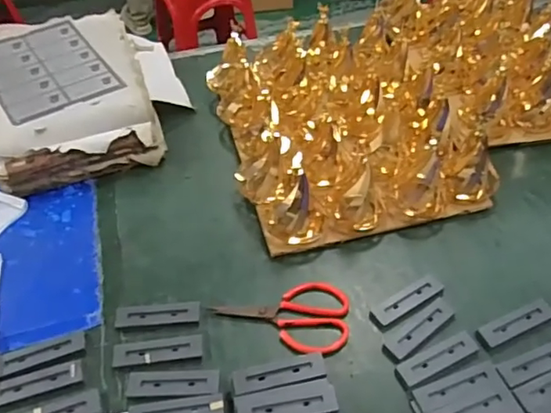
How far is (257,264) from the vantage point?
30.35 inches

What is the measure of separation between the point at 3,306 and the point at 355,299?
47.1cm

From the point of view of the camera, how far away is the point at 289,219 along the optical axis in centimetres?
76.8

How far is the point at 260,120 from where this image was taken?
923 millimetres

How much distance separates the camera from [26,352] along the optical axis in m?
0.687

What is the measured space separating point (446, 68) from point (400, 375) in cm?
62.4

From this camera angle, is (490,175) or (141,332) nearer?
(141,332)

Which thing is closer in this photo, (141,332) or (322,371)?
(322,371)

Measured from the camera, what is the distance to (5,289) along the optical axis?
0.757m

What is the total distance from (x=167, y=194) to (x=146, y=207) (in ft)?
0.136

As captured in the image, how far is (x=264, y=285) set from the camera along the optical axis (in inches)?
29.36

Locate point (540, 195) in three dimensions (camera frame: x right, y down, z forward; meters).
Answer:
(0.421, -0.018, 0.841)

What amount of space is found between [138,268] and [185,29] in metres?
1.460

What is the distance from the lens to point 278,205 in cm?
79.2

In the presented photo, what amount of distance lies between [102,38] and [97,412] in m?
0.713

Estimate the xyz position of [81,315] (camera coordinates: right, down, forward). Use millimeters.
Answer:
(-255, 144, 726)

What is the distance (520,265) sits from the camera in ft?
2.473

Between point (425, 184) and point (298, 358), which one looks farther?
point (425, 184)

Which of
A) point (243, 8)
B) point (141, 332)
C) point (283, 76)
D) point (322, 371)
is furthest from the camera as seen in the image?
point (243, 8)

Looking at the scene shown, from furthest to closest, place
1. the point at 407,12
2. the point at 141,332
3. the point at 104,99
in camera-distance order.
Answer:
the point at 407,12 → the point at 104,99 → the point at 141,332

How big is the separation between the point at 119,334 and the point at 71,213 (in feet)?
0.790

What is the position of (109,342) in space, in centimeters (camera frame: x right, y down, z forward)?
(-21.0, 17.3, 69.6)

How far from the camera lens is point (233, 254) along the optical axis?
2.570 feet
